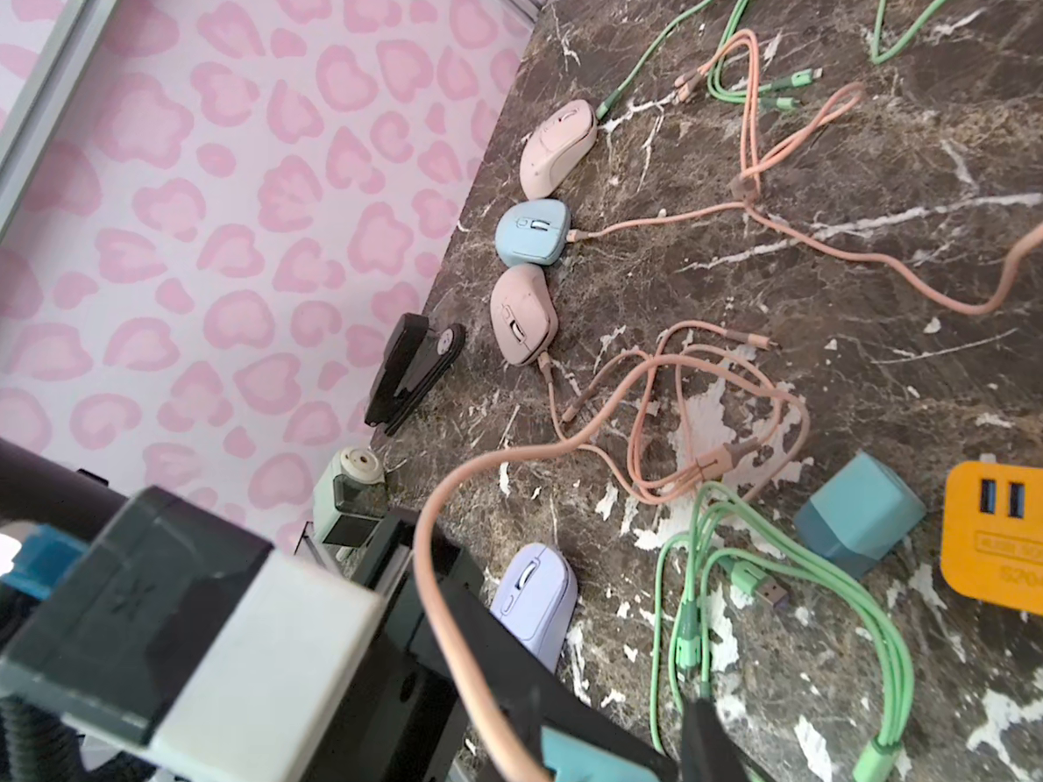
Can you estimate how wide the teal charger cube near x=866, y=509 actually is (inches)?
About 1.8in.

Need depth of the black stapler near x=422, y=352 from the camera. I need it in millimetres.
The black stapler near x=422, y=352 sits about 656mm away.

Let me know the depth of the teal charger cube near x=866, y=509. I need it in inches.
10.0in from the camera.

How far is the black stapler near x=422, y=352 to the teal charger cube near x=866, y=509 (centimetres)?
That's roughly 51.4cm.

